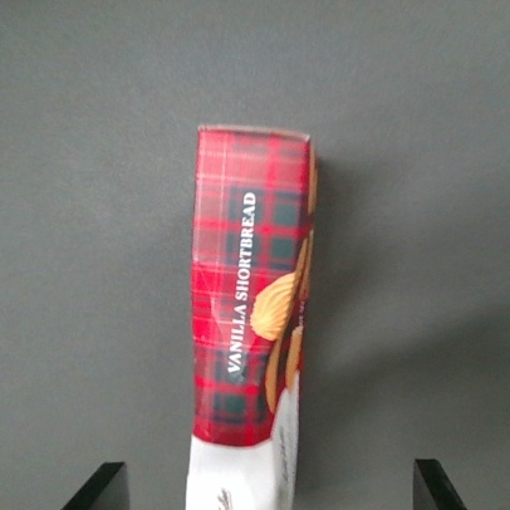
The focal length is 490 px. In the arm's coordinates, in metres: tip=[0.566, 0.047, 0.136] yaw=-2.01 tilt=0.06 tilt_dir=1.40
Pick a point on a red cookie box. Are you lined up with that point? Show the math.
Red cookie box: pixel (251, 377)
Going straight down, the gripper lands at: (277, 425)
Offset right in the picture ≈ -0.008 m
Offset up in the picture ≈ 0.024 m
Picture right, in the arm's axes = (cos(yaw), sin(yaw)) = (cos(-2.01), sin(-2.01)) = (-0.425, -0.905)
Picture up, in the arm's axes = (-sin(yaw), cos(yaw)) = (0.905, -0.425)
Move = offset right × picture right + offset up × picture up = -0.008 × (-0.425, -0.905) + 0.024 × (0.905, -0.425) = (0.025, -0.003) m
New position = tip + move = (0.566, 0.047) + (0.025, -0.003) = (0.591, 0.044) m
Length of the move = √(0.025² + (-0.003)²) = 0.025 m
Lined up (within 0.02 m)? 0.025 ≥ 0.02, so no
